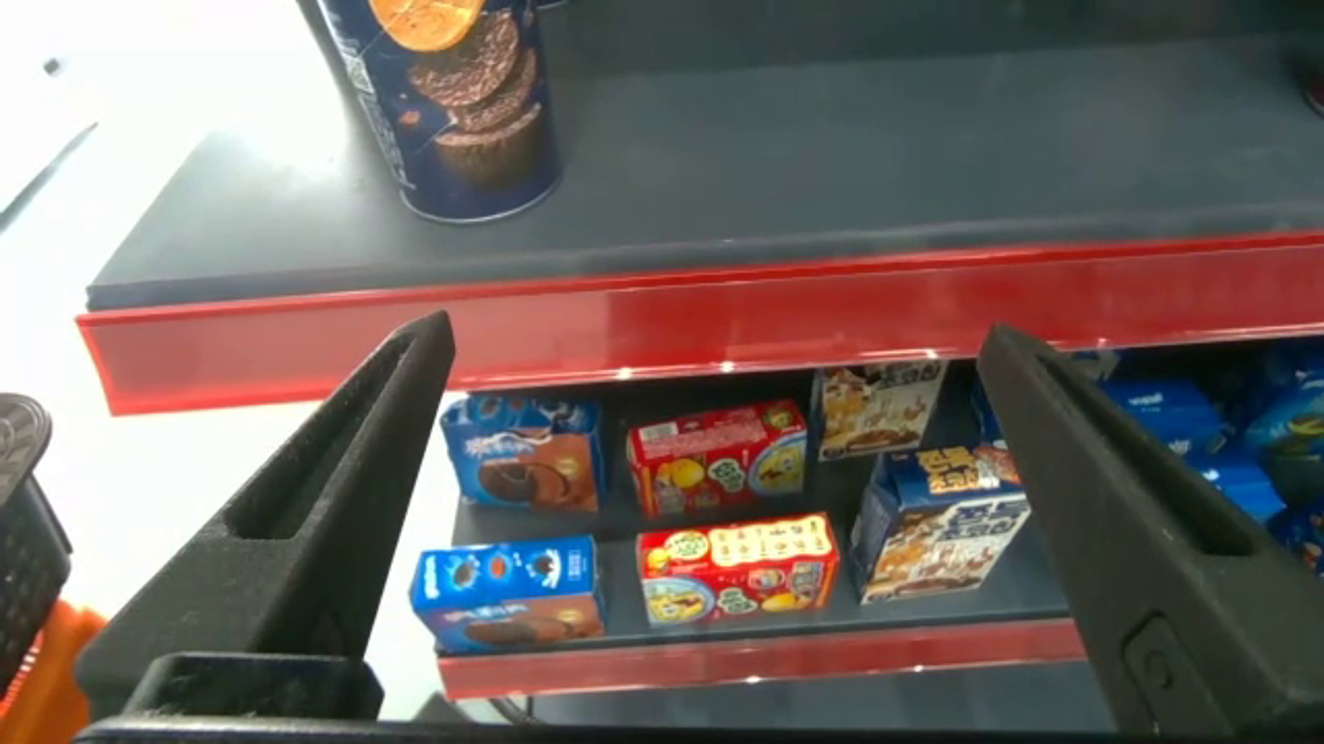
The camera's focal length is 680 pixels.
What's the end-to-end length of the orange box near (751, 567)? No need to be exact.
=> ~6 inches
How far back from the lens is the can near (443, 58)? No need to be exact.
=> ~8 inches
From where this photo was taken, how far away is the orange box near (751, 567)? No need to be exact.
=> ~20 inches
